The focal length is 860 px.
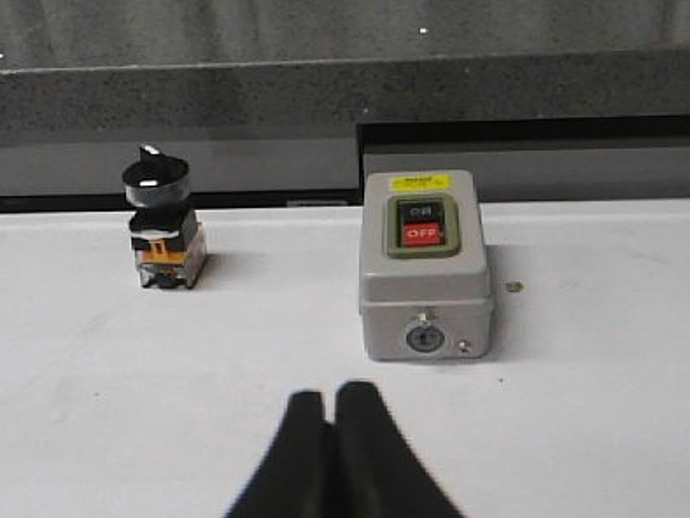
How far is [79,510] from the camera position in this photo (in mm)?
335

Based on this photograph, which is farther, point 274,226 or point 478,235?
point 274,226

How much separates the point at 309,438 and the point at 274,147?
0.432 meters

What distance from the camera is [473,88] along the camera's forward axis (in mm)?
473

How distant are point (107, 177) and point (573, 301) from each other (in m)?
0.292

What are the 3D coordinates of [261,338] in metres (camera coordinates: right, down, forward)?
(-0.040, 0.039, 0.420)

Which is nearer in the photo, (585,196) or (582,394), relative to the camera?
(582,394)

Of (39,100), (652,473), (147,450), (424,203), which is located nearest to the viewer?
(652,473)

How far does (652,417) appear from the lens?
35.7 cm

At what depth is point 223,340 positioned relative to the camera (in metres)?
0.420

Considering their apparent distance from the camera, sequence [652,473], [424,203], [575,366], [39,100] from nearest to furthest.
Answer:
[652,473] → [575,366] → [424,203] → [39,100]

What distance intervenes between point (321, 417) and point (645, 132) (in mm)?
443

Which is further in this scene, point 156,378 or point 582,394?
point 156,378

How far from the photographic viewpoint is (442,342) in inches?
15.18

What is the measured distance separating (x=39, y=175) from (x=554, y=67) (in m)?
0.319

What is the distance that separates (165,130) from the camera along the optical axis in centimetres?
51.1

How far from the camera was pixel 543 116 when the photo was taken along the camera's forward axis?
47.9 cm

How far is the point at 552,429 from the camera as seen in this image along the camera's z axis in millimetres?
355

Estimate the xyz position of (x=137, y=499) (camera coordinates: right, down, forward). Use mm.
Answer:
(-80, 93, 338)

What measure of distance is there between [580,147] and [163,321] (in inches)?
10.08

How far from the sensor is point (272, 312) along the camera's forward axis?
43.8cm

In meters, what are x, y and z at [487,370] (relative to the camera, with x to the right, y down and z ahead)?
(0.063, 0.049, 0.388)

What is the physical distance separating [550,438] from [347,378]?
0.300 feet
